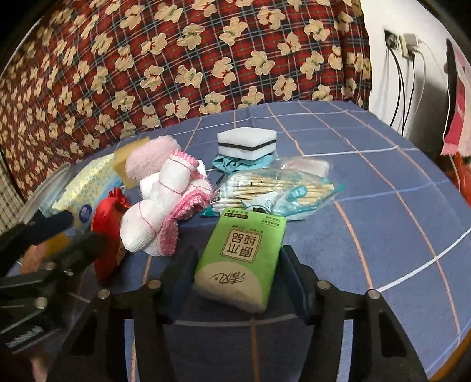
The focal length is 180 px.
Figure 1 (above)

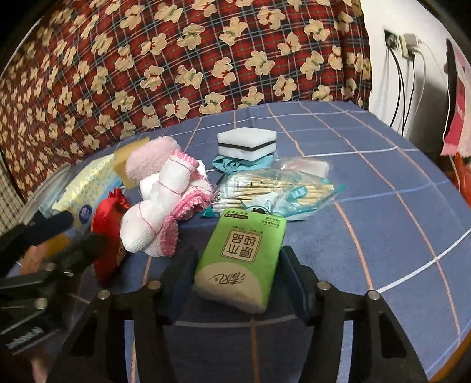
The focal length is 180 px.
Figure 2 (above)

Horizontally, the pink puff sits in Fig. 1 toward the left.
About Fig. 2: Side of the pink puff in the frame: left.
